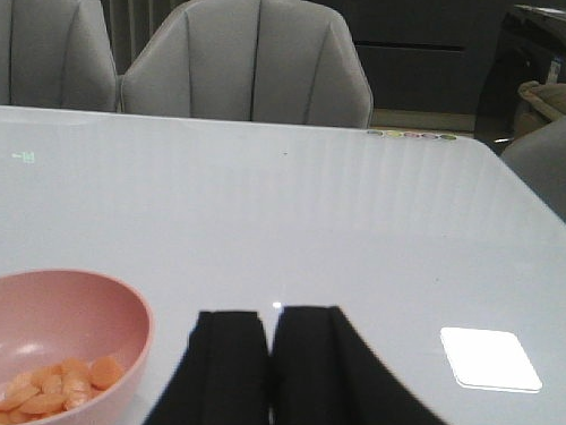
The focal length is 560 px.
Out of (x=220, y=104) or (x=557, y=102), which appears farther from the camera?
(x=557, y=102)

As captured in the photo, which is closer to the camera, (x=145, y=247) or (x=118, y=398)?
(x=118, y=398)

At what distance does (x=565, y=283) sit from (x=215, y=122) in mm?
542

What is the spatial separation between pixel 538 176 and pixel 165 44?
71.5cm

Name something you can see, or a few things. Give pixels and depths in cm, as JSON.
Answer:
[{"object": "ham", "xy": [40, 388], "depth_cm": 32.8}, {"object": "pink bowl", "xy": [23, 359], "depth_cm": 35.7}, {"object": "counter", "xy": [351, 235], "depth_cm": 57.4}]

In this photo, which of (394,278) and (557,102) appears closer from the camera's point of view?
(394,278)

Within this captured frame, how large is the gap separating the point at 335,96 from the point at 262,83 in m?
0.171

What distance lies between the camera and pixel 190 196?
2.043ft

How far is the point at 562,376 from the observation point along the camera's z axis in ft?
1.334

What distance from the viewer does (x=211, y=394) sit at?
89mm

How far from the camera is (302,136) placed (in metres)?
0.843

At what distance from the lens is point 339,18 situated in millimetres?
1134

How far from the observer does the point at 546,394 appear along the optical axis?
38.8cm

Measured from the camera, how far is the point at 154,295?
17.71 inches

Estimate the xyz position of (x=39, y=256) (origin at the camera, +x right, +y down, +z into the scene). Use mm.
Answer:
(-217, 39, 489)

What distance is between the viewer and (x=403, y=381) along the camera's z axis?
385 millimetres

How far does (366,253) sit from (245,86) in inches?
28.00

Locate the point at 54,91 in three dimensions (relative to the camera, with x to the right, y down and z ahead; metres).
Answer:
(-0.468, -0.248, 1.122)
